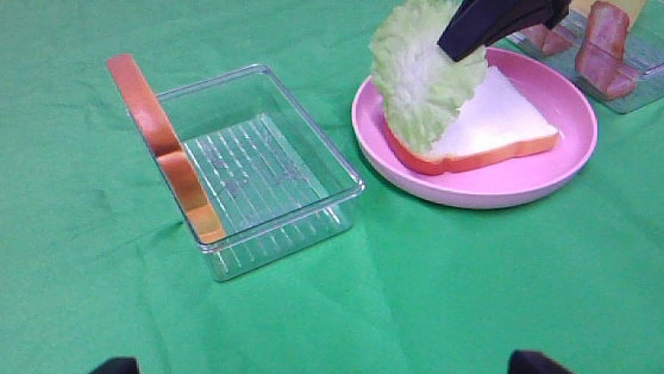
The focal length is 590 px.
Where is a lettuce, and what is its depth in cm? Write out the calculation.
Location: (425, 87)
Edges: (378, 27), (463, 102)
Span in the image = sqrt((463 - 378)^2 + (102 - 27)^2) = 113 px
Physical span ≈ 9.0 cm
Distance from the camera = focal length * physical span / span in the image = 590 * 9.0 / 113 = 47.0 cm
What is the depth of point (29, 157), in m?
0.543
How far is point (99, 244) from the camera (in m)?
0.472
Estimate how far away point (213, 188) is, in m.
0.509
